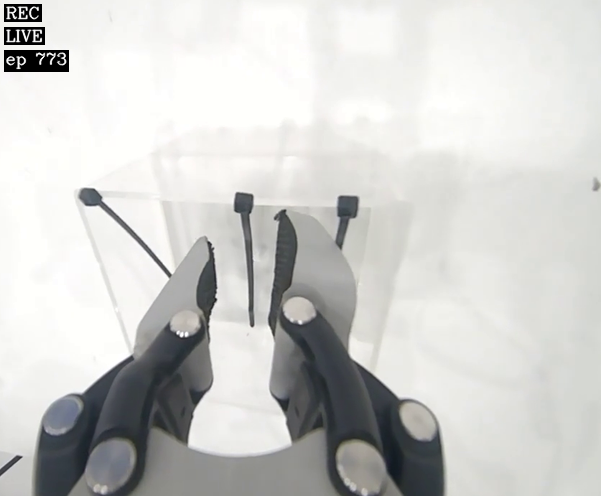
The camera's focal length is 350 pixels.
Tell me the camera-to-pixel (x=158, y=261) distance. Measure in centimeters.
14.0
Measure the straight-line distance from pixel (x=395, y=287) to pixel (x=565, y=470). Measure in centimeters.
14.5
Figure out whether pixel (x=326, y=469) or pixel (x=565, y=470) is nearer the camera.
pixel (x=326, y=469)
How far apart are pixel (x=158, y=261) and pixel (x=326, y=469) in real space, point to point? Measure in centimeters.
10.8
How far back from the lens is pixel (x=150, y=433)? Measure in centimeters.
6.1
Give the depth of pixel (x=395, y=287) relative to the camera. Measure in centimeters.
14.2
